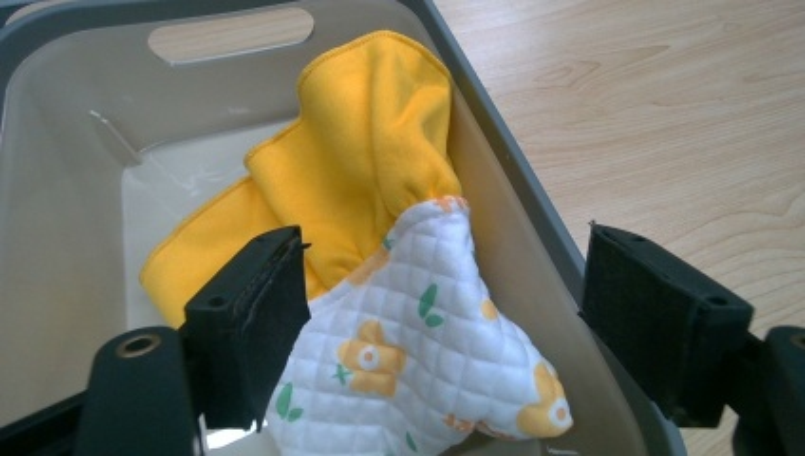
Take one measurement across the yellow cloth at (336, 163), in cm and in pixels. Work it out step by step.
Physical size ~ 16.5 cm
Opposite edges: (154, 299), (448, 81)
Apparent size = sqrt((448 - 154)**2 + (299 - 81)**2) = 366 px
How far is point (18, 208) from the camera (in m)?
0.157
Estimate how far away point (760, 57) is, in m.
0.340
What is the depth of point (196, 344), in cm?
6.6
